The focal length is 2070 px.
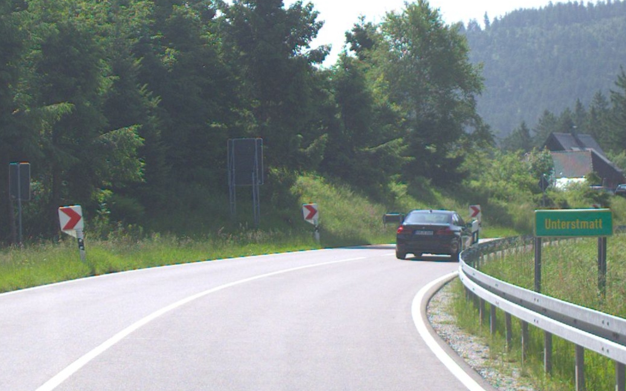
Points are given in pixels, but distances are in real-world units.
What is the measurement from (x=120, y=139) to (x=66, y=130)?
1654 mm

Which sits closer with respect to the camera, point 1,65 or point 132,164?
point 1,65

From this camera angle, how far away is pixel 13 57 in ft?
190

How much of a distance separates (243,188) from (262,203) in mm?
1874

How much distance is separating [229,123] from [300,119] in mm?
2868

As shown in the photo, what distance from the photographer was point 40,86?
59549mm

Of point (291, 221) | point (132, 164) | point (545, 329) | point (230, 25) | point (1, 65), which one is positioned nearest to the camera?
point (545, 329)

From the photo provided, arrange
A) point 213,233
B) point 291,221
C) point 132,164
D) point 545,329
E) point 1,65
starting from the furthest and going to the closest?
point 291,221
point 213,233
point 132,164
point 1,65
point 545,329

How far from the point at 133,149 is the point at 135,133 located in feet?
4.89

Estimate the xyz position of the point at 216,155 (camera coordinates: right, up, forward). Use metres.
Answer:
(-3.60, 1.49, 77.27)

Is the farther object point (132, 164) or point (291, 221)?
point (291, 221)

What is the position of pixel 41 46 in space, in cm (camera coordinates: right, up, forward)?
(-765, 419, 5826)

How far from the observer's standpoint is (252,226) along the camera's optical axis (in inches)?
2738

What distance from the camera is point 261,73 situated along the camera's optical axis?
263 ft

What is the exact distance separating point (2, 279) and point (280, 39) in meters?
42.2

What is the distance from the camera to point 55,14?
202ft

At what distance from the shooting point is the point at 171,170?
69.1 metres

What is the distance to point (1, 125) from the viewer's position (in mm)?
57458

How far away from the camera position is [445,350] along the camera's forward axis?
73.1 feet

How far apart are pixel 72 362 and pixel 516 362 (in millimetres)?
4503

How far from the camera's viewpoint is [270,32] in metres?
79.3

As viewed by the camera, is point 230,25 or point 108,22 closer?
point 108,22

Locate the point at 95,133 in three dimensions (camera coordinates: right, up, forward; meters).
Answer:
(-6.46, 1.84, 61.40)
